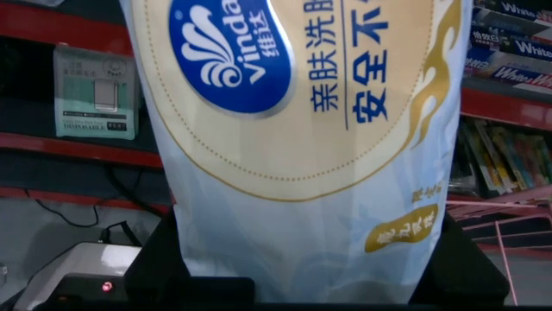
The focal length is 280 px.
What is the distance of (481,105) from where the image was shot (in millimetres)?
424

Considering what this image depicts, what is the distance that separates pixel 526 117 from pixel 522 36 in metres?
0.128

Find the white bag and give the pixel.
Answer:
(301,130)

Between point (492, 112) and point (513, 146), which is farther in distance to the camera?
point (513, 146)

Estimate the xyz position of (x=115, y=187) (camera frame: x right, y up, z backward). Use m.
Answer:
(-0.571, -0.118, -1.025)

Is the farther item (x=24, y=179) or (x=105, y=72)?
(x=24, y=179)

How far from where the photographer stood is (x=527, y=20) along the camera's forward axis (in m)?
0.385

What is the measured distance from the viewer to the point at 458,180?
831 mm

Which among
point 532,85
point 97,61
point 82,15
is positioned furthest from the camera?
point 97,61

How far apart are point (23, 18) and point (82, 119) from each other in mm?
386

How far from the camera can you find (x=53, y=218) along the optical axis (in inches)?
42.42

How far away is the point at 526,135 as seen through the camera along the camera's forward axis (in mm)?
908

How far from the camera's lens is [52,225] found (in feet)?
3.497

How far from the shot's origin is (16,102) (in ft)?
2.348

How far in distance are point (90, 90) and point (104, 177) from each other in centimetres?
45.1

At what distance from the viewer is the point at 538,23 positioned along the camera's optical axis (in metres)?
0.389

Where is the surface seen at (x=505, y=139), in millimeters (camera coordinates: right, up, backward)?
(718, 48, -887)

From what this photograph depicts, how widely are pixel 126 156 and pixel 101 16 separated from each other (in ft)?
1.484
